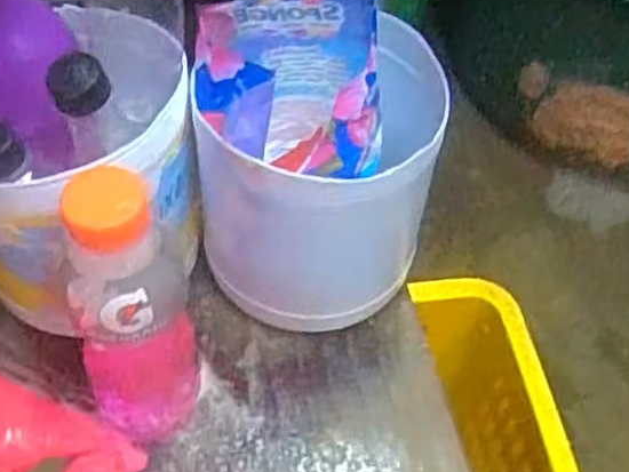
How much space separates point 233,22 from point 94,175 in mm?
170

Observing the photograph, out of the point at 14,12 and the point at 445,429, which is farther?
the point at 445,429

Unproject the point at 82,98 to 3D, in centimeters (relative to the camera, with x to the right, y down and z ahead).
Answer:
(-11.7, -6.9, 41.3)

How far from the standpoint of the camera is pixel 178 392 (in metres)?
0.519

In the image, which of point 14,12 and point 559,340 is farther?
point 559,340

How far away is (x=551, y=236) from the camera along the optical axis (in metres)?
1.407

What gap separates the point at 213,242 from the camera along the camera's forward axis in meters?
0.525

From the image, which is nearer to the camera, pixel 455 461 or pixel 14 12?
pixel 14 12

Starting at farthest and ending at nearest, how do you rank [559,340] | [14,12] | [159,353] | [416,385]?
[559,340] > [416,385] > [159,353] > [14,12]

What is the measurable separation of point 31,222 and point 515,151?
3.635 feet

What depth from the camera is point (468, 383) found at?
723mm

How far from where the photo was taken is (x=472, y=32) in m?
1.337

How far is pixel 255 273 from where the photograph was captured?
1.715 ft

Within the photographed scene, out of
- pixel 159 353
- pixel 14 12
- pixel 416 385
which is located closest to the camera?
pixel 14 12

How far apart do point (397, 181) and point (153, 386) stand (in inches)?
7.77

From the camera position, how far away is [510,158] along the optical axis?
1.440 meters

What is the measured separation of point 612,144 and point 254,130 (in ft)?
3.366

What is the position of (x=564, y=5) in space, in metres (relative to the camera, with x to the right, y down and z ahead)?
(0.368, -0.341, 1.241)

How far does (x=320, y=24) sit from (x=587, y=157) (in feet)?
3.274

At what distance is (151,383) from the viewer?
0.510 metres

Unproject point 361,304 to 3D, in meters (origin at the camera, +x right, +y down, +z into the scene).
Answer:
(0.031, 0.046, 0.553)

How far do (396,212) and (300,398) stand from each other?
15.0cm

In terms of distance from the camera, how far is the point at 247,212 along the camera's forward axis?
0.477 m
